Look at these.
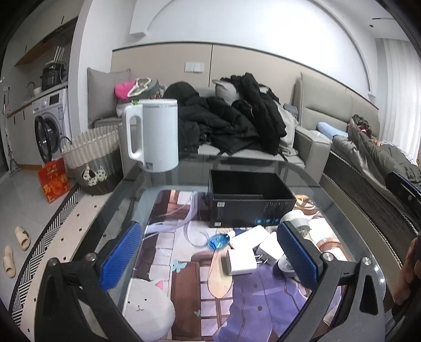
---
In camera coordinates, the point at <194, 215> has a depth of 34.0 cm.
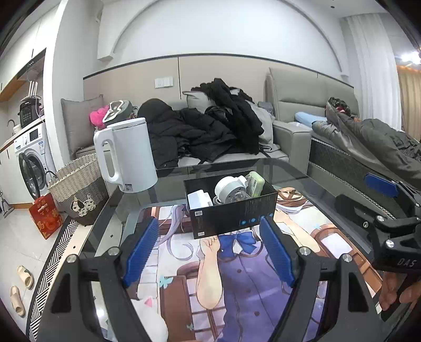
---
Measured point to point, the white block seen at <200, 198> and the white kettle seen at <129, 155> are 25.7 cm apart.
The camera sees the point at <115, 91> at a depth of 120.4 cm.
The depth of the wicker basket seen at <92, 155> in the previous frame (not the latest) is 82.8 cm.
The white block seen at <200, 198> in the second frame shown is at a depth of 34.3 cm.
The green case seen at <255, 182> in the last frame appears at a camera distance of 33.7 cm.
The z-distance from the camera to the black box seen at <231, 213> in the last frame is 28.4 cm.
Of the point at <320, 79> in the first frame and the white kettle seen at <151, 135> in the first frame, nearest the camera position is the white kettle seen at <151, 135> in the first frame.
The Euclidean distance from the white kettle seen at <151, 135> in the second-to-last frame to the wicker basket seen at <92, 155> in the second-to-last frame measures 69.3 cm.
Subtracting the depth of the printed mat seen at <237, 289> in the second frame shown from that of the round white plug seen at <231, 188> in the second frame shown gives 13.0 cm.
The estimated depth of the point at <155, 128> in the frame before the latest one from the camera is 43.6 cm.
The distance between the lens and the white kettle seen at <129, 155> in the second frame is 43.1 cm.
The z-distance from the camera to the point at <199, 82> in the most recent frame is 132.2 cm.
